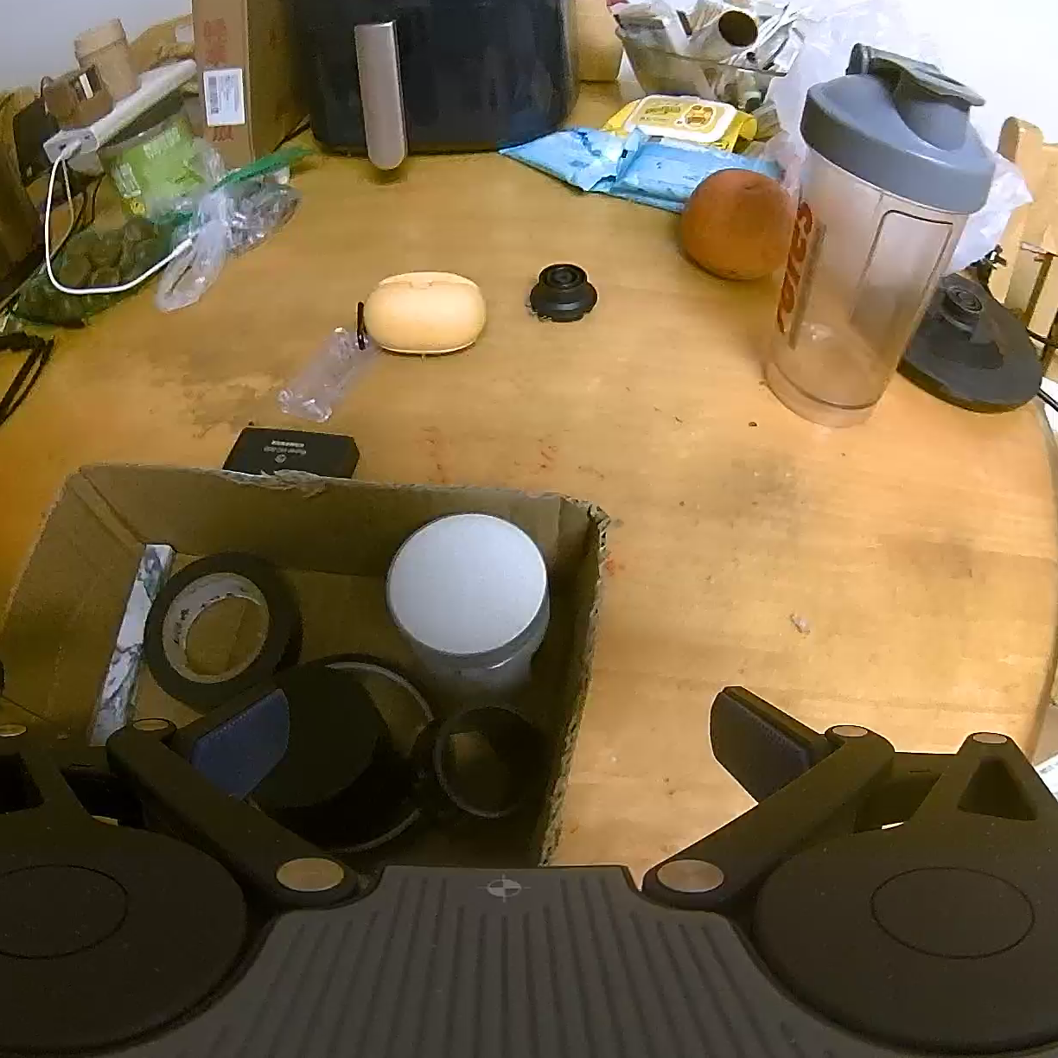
To fit around the white-lidded jar at [468, 595], the fingers should spread five centimetres.
Between the cardboard box at [86, 539] and the small black cup at [488, 759], the one that lies farther from the camera is the cardboard box.
Of the shaker bottle at [868, 237] and the black tape roll at [219, 626], the more distant from the viewpoint is the black tape roll.
In camera coordinates, the flat black case at [292, 450] has a depth of thirty-two centimetres.
Relative to the camera, the black round container at [329, 738] sits at a depth of twenty centimetres.
Looking through the camera, the dark air fryer at [432, 38] is about forty-two centimetres away.
